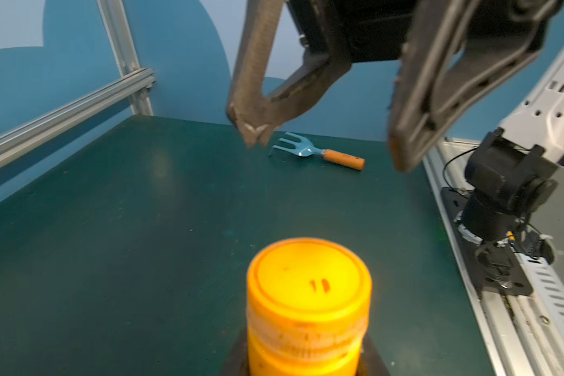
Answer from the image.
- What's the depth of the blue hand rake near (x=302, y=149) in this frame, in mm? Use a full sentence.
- The camera is separated from the blue hand rake near (x=302, y=149) by 554 mm.
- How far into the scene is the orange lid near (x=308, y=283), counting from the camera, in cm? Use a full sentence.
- The depth of the orange lid near (x=308, y=283) is 6.8 cm.
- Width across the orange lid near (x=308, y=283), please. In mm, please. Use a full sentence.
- To fit around the orange lid near (x=308, y=283), the fingers should spread 29 mm.
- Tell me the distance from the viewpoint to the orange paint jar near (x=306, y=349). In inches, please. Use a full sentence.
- The estimated depth of the orange paint jar near (x=306, y=349) from the camera is 2.4 in.
